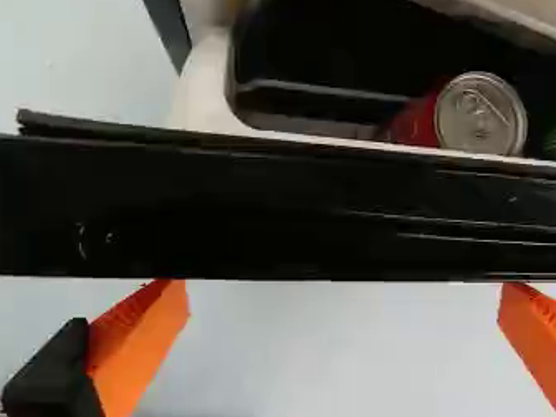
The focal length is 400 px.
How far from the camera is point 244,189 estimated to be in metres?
0.142

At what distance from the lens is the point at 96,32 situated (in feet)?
2.953

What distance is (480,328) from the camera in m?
0.939

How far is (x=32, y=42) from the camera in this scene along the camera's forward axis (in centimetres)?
89.0

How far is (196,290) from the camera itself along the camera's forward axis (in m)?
0.887

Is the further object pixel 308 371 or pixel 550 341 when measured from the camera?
pixel 308 371

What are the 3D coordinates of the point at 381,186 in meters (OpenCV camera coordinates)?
(0.039, -0.008, 0.144)

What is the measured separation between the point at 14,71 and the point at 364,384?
999 millimetres

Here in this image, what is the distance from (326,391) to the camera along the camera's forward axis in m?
0.902

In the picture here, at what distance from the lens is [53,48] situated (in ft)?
2.927

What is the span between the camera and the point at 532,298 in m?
0.142

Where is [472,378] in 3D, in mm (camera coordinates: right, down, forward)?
(484, 425, 931)

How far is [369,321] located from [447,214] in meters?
0.832

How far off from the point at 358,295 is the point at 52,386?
2.784 feet

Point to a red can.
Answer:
(479, 113)

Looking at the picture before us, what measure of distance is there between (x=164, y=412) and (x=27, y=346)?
0.290 m

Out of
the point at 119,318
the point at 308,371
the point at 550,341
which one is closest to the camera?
the point at 550,341
